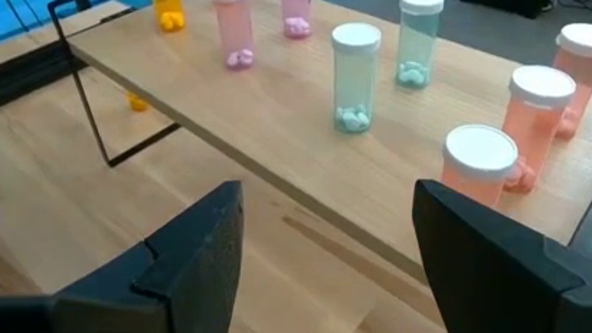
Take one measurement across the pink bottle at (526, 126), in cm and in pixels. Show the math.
Physical size ≈ 2.3 cm
Opposite edges: (506, 118), (553, 138)
Size in pixels = √((553 - 506)² + (138 - 118)²) = 51 px
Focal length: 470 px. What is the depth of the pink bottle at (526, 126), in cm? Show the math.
Depth = focal length · physical size / size in pixels = 470 · 2.3 / 51 = 21.2 cm
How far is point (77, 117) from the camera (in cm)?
57.1
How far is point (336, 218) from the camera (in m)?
0.238
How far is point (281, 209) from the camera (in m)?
0.436
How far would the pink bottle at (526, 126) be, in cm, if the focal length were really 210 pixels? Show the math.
Depth = focal length · physical size / size in pixels = 210 · 2.3 / 51 = 9.5 cm
